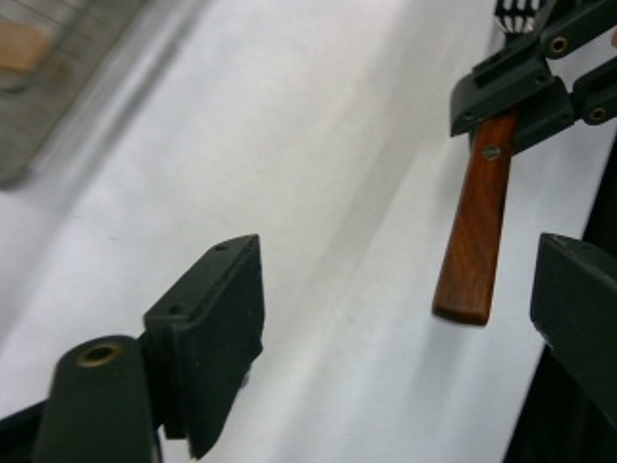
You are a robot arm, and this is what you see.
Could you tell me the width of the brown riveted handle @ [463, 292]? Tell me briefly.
Approximately 0.014 m.
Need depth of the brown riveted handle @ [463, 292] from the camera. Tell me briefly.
Depth: 0.125 m.
